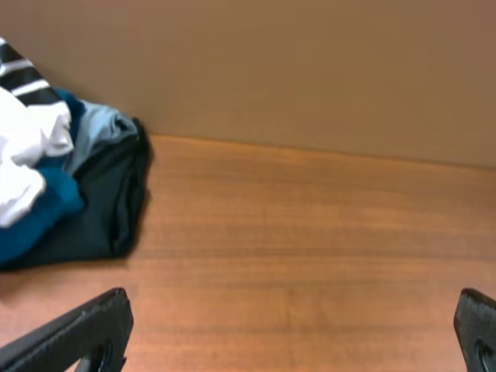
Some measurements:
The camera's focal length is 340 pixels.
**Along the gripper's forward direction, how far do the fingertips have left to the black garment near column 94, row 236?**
Something like 21.7 cm.

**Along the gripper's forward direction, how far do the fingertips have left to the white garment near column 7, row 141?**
Something like 23.3 cm.

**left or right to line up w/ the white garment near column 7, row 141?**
From what I can see, left.

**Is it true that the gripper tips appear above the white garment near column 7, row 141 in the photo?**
No.

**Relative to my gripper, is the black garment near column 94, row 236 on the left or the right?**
For the black garment near column 94, row 236, it's left.

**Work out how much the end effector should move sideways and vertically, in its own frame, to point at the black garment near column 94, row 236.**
You'd move 20.9 cm to the left and 12.5 cm down.

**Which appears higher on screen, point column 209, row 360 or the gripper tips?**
In the 2D image, the gripper tips appear higher than point column 209, row 360.

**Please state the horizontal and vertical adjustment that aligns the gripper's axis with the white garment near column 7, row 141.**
The in-plane displacement from the gripper axis to the white garment near column 7, row 141 amounts to 27.6 cm to the left and 2.8 cm down.

